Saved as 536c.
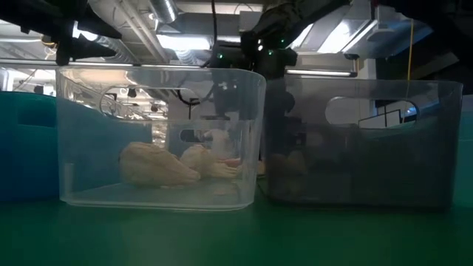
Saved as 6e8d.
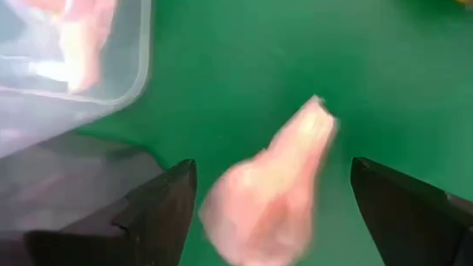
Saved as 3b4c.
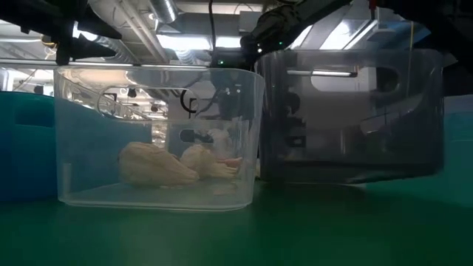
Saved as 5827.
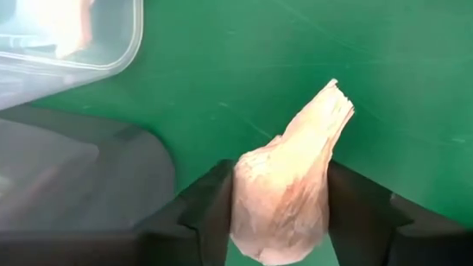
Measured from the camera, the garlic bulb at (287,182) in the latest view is 8.7 cm away.
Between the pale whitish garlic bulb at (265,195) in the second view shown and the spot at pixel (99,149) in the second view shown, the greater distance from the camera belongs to the spot at pixel (99,149) in the second view shown.
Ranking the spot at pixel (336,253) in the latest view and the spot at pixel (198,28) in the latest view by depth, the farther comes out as the spot at pixel (198,28) in the latest view.
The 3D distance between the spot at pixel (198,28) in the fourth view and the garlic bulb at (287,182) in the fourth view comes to 7.1 cm.
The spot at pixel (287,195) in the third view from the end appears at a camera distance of 9.7 cm.
